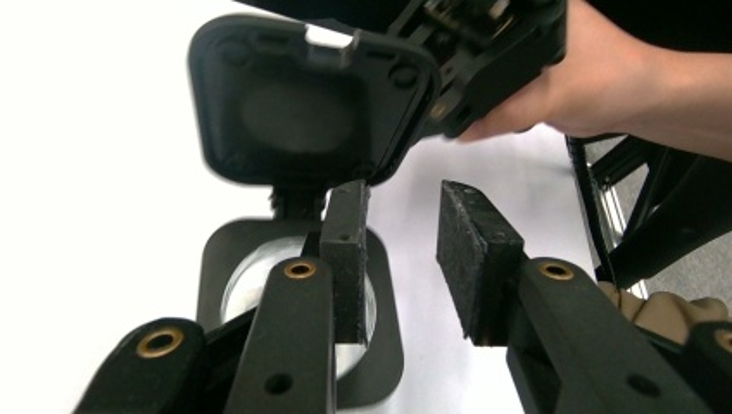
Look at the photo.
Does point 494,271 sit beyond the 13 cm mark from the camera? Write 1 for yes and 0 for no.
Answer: 0
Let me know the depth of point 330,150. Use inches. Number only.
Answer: 5.4
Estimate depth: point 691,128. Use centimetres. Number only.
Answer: 22.0
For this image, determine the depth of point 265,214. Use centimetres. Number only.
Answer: 24.5
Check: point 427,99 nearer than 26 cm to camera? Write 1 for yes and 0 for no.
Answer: 1
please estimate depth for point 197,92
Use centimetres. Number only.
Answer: 10.6
